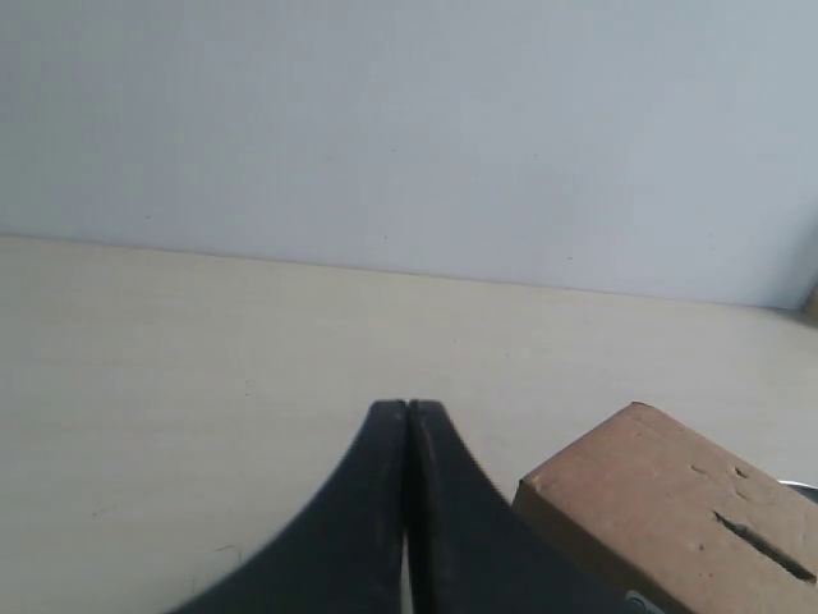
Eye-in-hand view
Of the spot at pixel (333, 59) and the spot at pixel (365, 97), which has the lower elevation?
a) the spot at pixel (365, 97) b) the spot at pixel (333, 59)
a)
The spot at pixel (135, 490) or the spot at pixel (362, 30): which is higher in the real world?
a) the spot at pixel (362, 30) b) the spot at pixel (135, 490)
a)
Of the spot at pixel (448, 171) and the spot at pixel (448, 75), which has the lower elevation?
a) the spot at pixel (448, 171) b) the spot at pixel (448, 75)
a)
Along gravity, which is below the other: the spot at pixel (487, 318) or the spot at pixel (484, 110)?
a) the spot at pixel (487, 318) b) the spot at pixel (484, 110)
a)
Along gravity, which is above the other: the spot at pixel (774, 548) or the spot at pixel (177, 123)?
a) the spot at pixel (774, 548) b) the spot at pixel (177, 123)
b)
